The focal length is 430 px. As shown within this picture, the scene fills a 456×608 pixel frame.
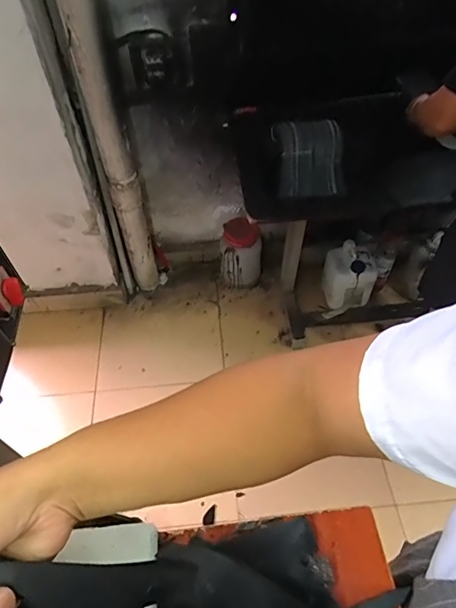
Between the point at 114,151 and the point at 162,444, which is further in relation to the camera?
the point at 114,151

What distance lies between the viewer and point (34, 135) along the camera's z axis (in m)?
1.241

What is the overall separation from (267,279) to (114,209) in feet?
2.320

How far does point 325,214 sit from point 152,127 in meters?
0.641

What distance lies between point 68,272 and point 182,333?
0.517 meters

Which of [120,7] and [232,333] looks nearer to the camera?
[120,7]

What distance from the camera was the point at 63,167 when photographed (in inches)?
52.19

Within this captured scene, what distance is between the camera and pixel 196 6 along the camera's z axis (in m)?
1.089

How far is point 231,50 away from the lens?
120.8 cm

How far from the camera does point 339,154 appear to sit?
1063 millimetres

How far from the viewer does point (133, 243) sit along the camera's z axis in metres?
1.712

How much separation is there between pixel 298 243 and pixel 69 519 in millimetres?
1336

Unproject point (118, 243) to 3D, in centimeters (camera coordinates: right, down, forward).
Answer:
(-43.7, -24.2, 171.4)

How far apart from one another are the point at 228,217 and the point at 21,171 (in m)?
0.810

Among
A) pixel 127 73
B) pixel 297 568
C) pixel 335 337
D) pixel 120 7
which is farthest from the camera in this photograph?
pixel 335 337

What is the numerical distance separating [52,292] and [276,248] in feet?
3.248

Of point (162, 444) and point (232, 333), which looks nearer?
point (162, 444)

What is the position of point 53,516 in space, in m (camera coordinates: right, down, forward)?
(-0.119, 0.144, 0.290)

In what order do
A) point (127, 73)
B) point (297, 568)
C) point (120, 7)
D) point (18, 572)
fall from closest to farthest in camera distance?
point (18, 572) → point (297, 568) → point (120, 7) → point (127, 73)

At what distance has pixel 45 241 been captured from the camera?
1566 millimetres

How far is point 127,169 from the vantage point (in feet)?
4.619

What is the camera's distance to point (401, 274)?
1.835 meters

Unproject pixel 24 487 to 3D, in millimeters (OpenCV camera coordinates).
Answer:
(-133, 120, 278)
